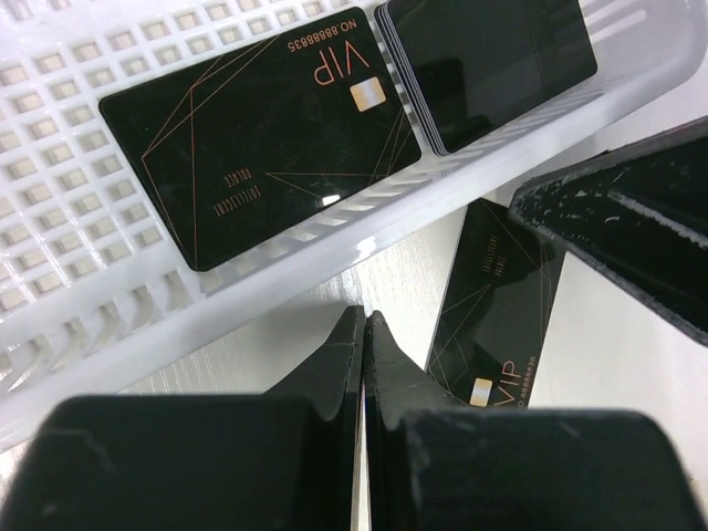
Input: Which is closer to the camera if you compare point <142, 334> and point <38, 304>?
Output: Point <142, 334>.
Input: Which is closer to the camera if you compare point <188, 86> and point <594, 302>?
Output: Point <188, 86>.
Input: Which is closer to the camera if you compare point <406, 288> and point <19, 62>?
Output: Point <19, 62>.
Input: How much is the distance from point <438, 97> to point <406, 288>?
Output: Roughly 6.8 cm.
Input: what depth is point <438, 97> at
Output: Roughly 15.0 cm.
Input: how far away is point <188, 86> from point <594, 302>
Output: Roughly 18.2 cm.
